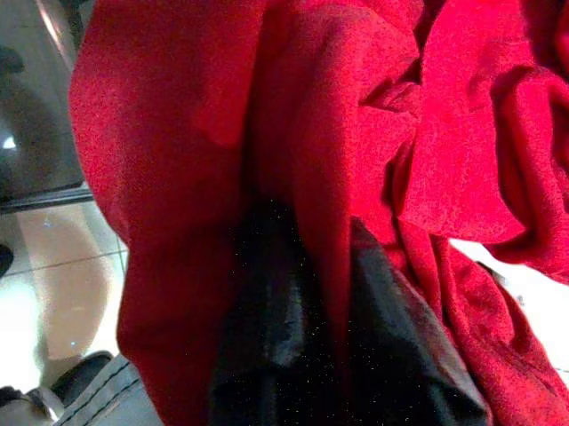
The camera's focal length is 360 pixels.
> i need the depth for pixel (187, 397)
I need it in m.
0.076
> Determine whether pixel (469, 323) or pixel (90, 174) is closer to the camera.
pixel (90, 174)
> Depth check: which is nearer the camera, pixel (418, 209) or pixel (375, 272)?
pixel (375, 272)
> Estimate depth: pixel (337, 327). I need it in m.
0.061
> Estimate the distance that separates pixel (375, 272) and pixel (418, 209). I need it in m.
0.047
